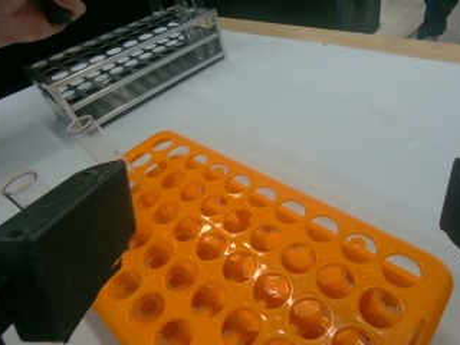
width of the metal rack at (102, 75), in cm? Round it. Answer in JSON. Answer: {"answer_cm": 11}
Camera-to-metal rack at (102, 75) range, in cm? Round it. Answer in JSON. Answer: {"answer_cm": 38}
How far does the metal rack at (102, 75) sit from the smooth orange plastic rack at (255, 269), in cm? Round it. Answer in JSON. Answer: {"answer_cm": 33}
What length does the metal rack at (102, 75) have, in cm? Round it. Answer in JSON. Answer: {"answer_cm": 25}
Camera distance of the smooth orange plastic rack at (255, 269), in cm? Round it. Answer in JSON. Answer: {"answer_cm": 17}
